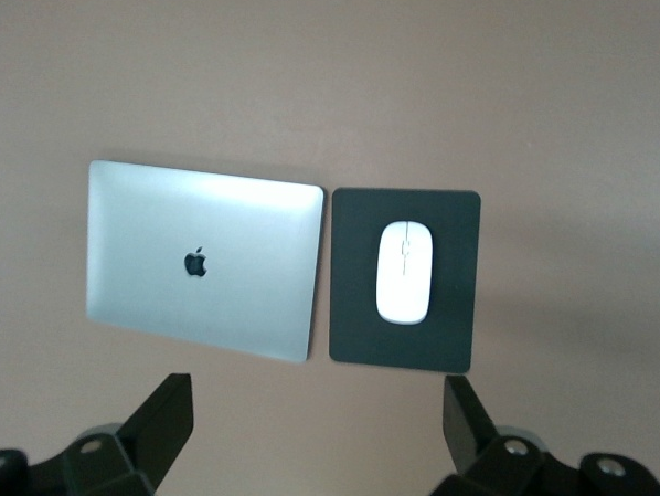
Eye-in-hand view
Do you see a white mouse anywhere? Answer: yes
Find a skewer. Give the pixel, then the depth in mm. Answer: no skewer in view
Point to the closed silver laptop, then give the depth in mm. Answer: 199,257, 522 millimeters
